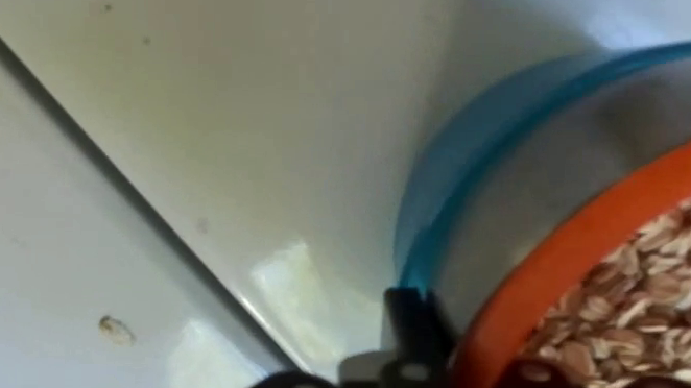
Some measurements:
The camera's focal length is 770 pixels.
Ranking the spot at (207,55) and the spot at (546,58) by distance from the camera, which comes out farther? The spot at (546,58) is more distant.
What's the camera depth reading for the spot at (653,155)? It's roughly 12.1 centimetres from the lens.
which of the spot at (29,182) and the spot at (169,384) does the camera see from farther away Farther: the spot at (169,384)
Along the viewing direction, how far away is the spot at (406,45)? About 19.8 centimetres.
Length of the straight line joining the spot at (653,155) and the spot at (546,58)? Around 9.6 centimetres, point to point.
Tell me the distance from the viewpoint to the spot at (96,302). 19.5 centimetres from the camera.
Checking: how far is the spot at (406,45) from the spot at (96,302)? Around 10.3 centimetres.
